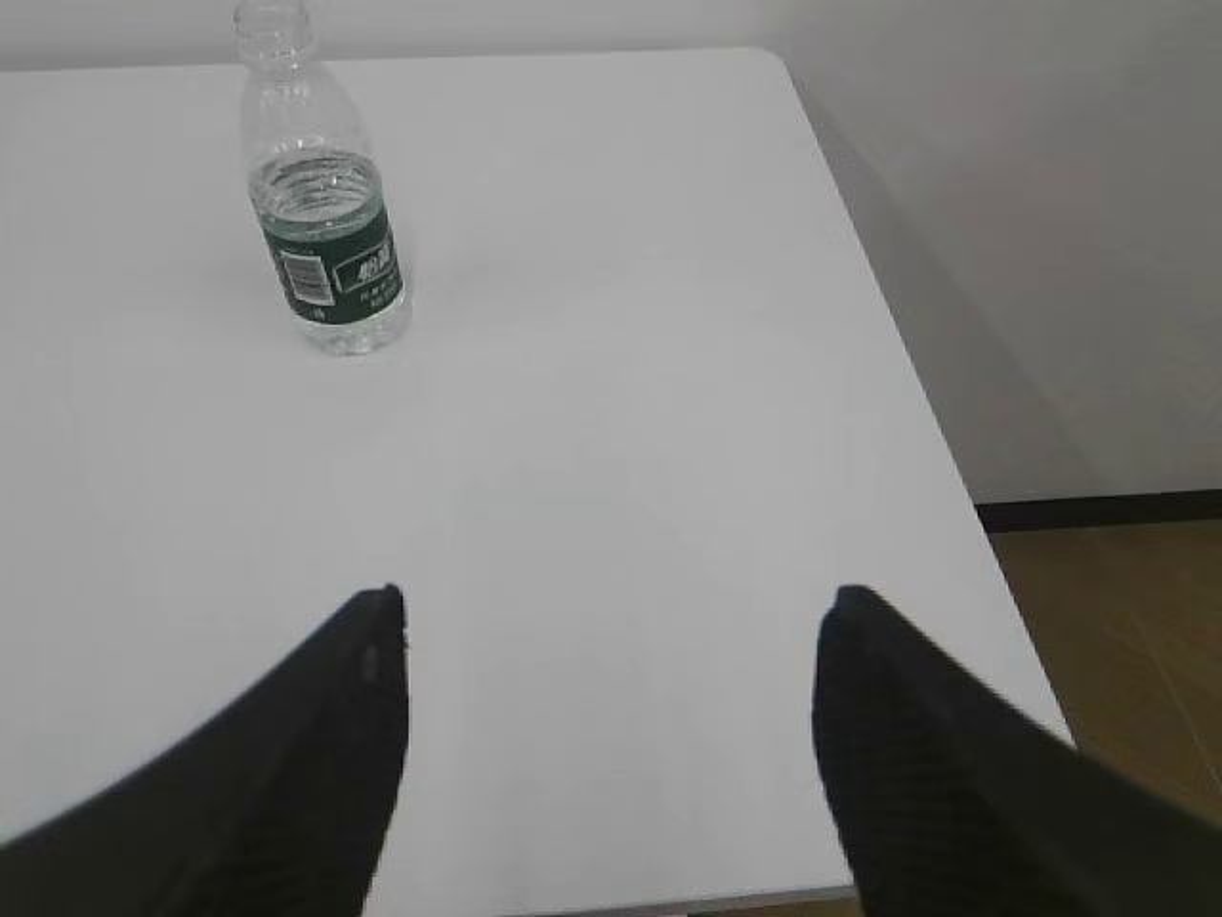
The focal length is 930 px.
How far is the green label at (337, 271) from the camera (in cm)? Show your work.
Actual size ≈ 5.7 cm
Edges: (281, 284), (397, 258)
Size in pixels = √((397 - 281)² + (284 - 258)²) = 119 px
Distance from the camera = focal length × actual size / size in pixels = 930 × 5.7 / 119 = 44.5 cm
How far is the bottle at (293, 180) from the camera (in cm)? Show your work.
Actual size ≈ 5.7 cm
Edges: (249, 194), (371, 156)
Size in pixels = √((371 - 249)² + (194 - 156)²) = 128 px
Distance from the camera = focal length × actual size / size in pixels = 930 × 5.7 / 128 = 41.4 cm
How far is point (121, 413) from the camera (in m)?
0.464
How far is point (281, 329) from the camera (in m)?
0.507
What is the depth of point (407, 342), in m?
0.503
